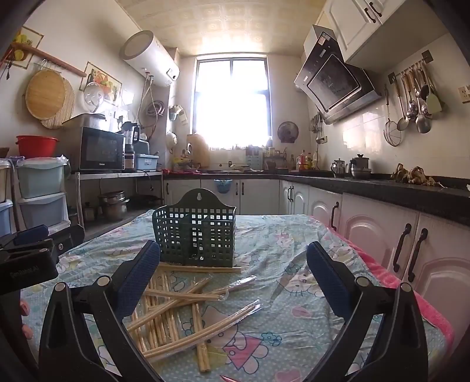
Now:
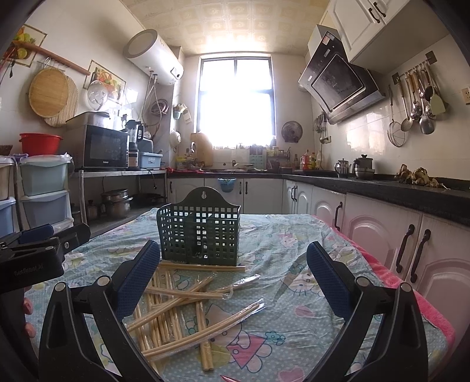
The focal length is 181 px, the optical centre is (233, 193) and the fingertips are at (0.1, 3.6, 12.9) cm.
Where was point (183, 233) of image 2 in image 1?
[179, 235]
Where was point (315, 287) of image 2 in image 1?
[311, 287]
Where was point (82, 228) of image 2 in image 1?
[76, 229]
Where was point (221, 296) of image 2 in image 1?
[217, 297]
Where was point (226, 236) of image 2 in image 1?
[221, 238]
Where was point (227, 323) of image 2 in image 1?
[223, 324]
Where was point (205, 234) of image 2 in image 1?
[201, 235]
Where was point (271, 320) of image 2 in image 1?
[268, 321]
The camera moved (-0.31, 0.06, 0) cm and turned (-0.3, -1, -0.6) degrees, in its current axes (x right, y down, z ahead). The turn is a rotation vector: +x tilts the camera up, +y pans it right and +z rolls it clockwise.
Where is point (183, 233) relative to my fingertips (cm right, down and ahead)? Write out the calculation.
Match in image 1: (179, 235)
Lens distortion: small
With the camera's turn undone = (179, 235) rotated by (0.3, 1, 0.6) degrees = (182, 233)
Disparity in x = 182 - 183 = -1 px, too small to triangulate
Depth by eye ≈ 36.0 cm
Right of the camera ≈ -10.5 cm
Down from the camera ≈ 8.4 cm
Offset = (right, down, depth) - fingertips = (-10.5, 8.4, 36.0) - (0.1, 3.6, 12.9) = (-10.6, 4.8, 23.1) cm
Would closing now pinch that exact spot? no
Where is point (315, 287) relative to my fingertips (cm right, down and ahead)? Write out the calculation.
Match in image 1: (311, 287)
Lens distortion: too large to triangulate
Depth by eye ≈ 26.3 cm
Right of the camera ≈ 14.3 cm
Down from the camera ≈ 16.6 cm
Offset = (right, down, depth) - fingertips = (14.3, 16.6, 26.3) - (0.1, 3.6, 12.9) = (14.2, 13.0, 13.4) cm
Would closing now pinch that exact spot? no
